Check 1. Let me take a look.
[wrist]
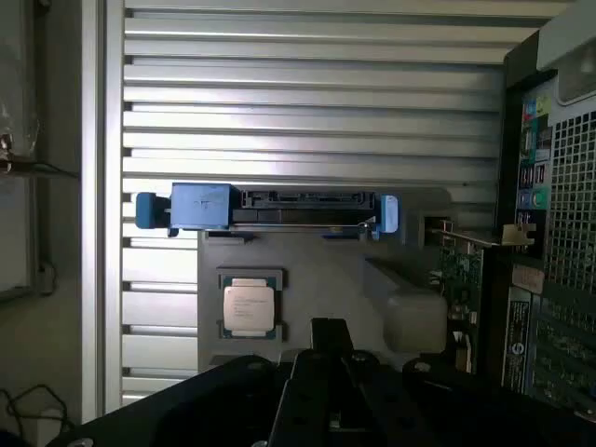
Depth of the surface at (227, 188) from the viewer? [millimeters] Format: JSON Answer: {"answer_mm": 162}
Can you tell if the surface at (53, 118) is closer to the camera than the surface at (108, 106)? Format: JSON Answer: {"answer": false}
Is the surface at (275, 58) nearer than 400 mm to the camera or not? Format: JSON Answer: {"answer": true}
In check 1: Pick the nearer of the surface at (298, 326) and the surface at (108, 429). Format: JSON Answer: {"answer": "surface at (108, 429)"}
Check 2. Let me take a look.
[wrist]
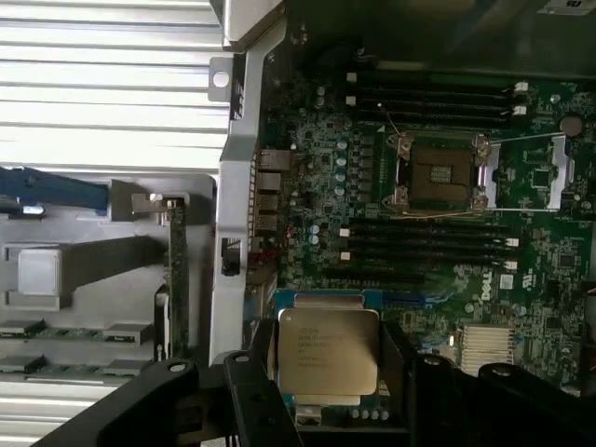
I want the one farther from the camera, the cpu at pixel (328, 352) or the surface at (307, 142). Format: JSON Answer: {"answer": "surface at (307, 142)"}
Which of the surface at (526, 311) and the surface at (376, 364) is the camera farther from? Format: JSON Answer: {"answer": "surface at (526, 311)"}
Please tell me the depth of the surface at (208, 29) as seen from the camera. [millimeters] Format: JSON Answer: {"answer_mm": 354}
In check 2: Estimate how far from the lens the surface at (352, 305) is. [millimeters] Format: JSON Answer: {"answer_mm": 137}
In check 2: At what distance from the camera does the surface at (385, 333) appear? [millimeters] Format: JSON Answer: {"answer_mm": 129}
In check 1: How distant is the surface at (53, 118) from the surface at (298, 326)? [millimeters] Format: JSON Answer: {"answer_mm": 1165}
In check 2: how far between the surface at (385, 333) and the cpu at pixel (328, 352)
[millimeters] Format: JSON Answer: {"answer_mm": 22}
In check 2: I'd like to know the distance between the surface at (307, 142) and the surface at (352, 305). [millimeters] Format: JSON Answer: {"answer_mm": 230}
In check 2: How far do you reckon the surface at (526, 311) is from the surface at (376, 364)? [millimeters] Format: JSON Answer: {"answer_mm": 272}
